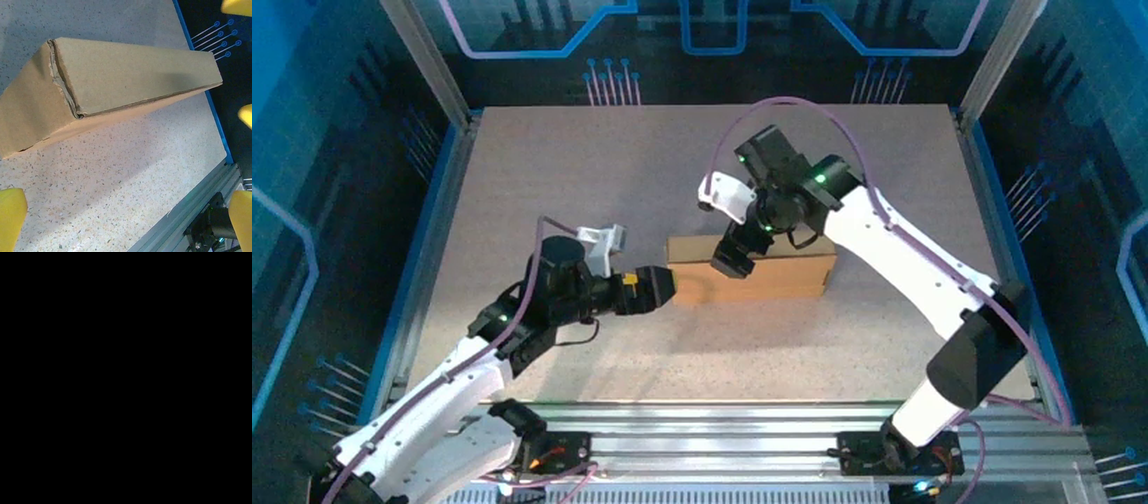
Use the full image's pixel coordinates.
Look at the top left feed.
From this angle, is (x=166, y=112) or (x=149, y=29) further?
(x=149, y=29)

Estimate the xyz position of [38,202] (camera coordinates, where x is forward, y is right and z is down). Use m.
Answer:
(0.237, -0.102, 0.089)

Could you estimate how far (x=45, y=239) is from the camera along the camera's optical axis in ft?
0.758

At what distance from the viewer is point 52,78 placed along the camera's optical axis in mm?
118

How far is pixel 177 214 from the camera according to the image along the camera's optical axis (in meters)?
0.415

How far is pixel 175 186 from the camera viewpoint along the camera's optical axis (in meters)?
0.431

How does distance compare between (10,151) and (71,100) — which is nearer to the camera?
(71,100)

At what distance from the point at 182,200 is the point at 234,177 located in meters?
0.327

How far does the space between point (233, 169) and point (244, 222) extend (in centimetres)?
68.8

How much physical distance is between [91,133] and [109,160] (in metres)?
0.053

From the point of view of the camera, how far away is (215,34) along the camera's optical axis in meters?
0.701

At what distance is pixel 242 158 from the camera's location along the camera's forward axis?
707 mm

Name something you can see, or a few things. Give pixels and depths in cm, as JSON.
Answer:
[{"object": "box", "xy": [114, 84], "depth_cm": 13.9}]

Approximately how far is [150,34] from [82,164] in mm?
399

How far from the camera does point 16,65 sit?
0.853ft

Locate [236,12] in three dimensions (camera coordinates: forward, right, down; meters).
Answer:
(0.174, 0.095, -0.098)

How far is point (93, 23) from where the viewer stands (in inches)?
15.20

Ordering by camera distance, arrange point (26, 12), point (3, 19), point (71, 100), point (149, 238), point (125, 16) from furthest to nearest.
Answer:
point (125, 16) → point (149, 238) → point (26, 12) → point (3, 19) → point (71, 100)
